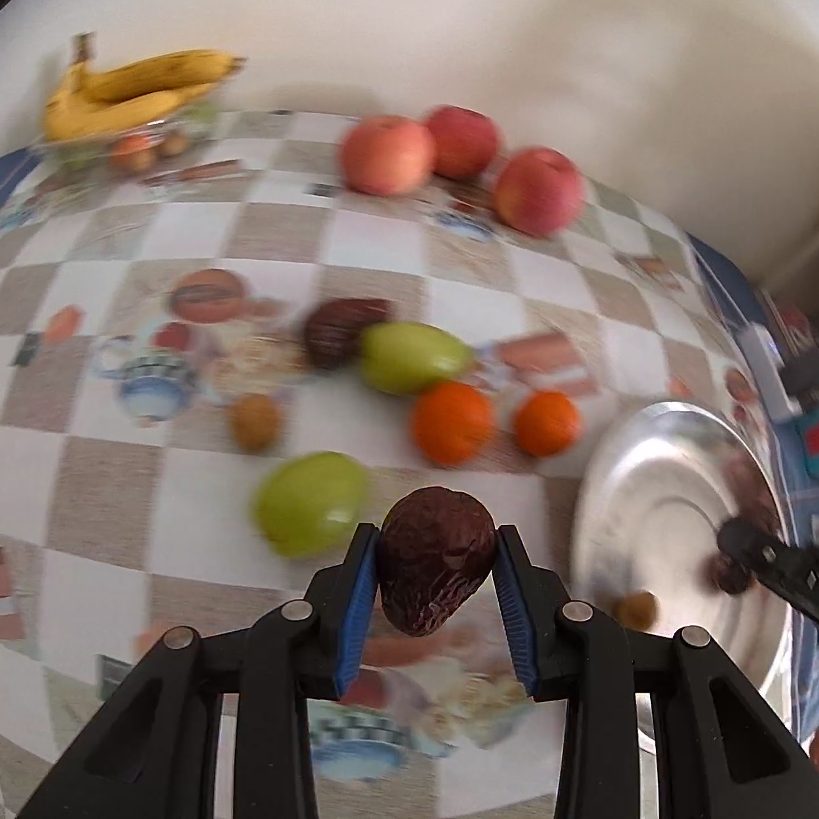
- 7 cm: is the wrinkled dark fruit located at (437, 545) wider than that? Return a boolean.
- False
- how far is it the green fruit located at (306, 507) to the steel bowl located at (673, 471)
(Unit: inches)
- Roughly 9.6 in
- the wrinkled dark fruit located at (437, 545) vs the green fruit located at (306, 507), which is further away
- The green fruit
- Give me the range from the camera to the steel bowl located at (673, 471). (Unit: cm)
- Roughly 24.9 cm
